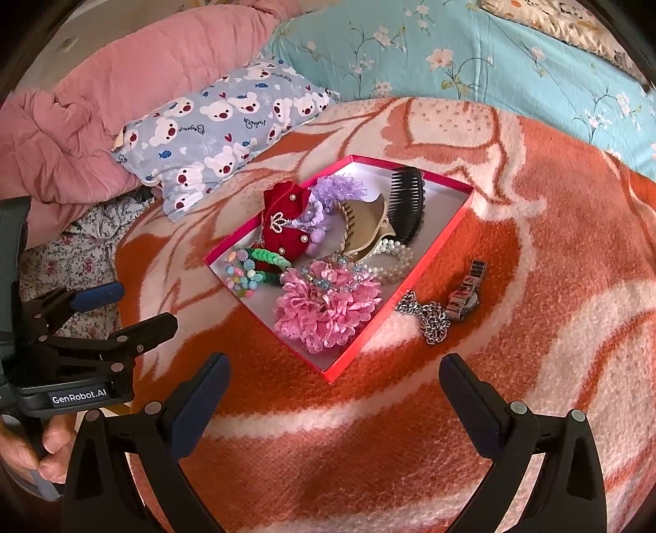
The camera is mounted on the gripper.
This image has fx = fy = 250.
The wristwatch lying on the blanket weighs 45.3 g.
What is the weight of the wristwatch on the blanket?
The wristwatch weighs 45.3 g.
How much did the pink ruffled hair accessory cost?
The photo can't show that.
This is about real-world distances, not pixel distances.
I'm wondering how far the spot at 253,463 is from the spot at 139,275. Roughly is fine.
Going straight from the spot at 139,275 to the spot at 253,463 covers 39 cm.
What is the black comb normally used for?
It is used for combing and tidying hair.
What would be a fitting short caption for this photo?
Box of accessories on a bed
